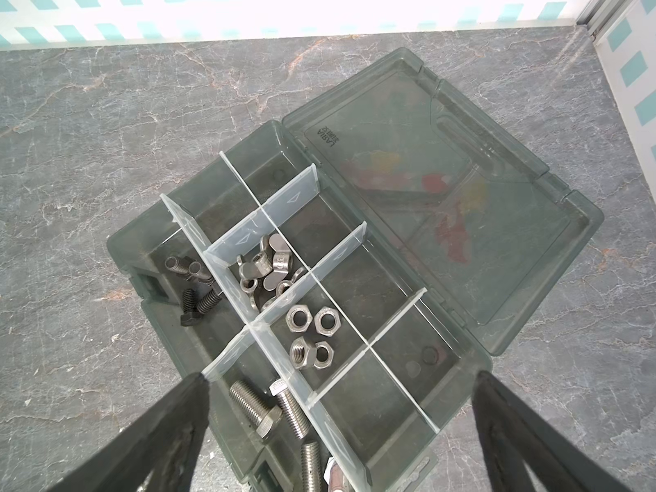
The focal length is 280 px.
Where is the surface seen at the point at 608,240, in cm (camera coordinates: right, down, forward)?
(29.8, -0.5, 27.8)

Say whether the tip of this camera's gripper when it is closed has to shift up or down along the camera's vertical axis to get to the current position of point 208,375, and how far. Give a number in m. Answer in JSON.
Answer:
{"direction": "down", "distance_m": 0.049}

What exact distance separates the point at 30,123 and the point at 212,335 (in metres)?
0.371

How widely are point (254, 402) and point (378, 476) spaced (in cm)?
11.3

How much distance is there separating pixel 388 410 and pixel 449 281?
5.06 inches

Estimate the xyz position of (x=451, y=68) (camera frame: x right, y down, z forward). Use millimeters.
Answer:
(164, -221, 351)

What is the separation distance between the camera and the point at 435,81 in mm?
336

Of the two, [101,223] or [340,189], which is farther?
[101,223]

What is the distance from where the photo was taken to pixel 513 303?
0.268 meters

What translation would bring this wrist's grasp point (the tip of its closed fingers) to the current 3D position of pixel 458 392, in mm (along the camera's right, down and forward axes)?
(102, 63, 124)

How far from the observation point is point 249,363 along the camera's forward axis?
0.886ft

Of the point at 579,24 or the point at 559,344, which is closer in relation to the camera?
the point at 559,344

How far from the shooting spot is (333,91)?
327 millimetres

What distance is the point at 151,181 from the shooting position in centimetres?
33.5

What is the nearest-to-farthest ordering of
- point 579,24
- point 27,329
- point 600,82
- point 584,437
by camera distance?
point 584,437, point 27,329, point 600,82, point 579,24

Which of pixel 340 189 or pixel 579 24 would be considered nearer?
pixel 340 189

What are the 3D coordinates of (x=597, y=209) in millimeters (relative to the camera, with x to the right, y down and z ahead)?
(281, -35, 272)

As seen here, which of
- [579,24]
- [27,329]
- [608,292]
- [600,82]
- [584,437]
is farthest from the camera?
[579,24]

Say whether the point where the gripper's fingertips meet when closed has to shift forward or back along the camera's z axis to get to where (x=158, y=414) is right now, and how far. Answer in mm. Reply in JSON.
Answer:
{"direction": "back", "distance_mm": 18}

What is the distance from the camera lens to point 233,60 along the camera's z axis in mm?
379

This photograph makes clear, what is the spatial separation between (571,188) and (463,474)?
284 mm

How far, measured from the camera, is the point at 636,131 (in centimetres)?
34.5

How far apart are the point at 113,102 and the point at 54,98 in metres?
0.085

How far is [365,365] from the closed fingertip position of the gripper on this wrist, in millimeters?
178

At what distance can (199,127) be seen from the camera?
13.84 inches

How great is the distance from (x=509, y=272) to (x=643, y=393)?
0.476 ft

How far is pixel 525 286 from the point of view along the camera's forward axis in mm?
271
